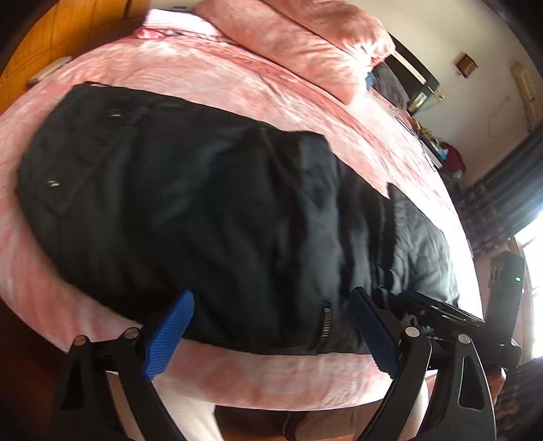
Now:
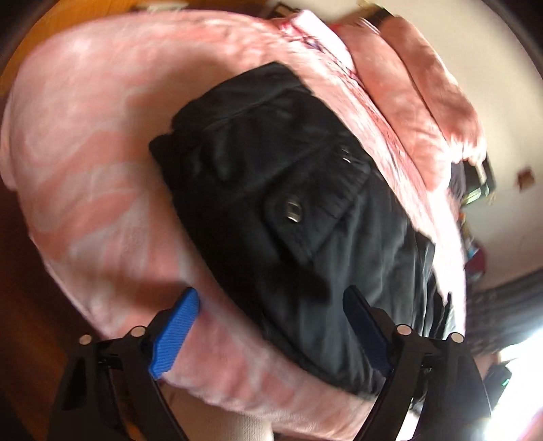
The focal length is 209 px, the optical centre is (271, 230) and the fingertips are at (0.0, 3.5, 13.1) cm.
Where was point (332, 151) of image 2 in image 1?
[100, 118]
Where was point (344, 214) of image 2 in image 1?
[103, 158]
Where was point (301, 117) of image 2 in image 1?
[77, 114]
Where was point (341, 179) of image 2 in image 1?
[107, 132]
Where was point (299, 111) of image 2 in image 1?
[77, 110]
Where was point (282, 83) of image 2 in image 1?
[73, 98]
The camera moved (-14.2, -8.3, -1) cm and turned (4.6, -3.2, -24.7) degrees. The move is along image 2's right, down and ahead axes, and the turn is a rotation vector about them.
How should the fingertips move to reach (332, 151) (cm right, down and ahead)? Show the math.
Same point in image 1: (100, 118)
Lens distortion: too large to triangulate
Estimated depth ≈ 14.8 cm
Right of the camera ≈ 4.7 cm
Down from the camera ≈ -6.1 cm
From the fingertips = (right, down, depth) - fingertips = (4.7, -6.1, 14.8) - (0.0, 3.5, 13.1) = (4.7, -9.6, 1.7) cm
Between the fingers? no
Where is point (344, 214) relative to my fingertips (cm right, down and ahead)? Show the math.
Same point in image 1: (103, 158)
Lens distortion: too large to triangulate
Estimated depth ≈ 13.7 cm
Right of the camera ≈ 5.0 cm
Down from the camera ≈ -1.1 cm
From the fingertips = (right, down, depth) - fingertips = (5.0, -1.1, 13.7) - (0.0, 3.5, 13.1) = (5.0, -4.6, 0.6) cm
Between the fingers? no
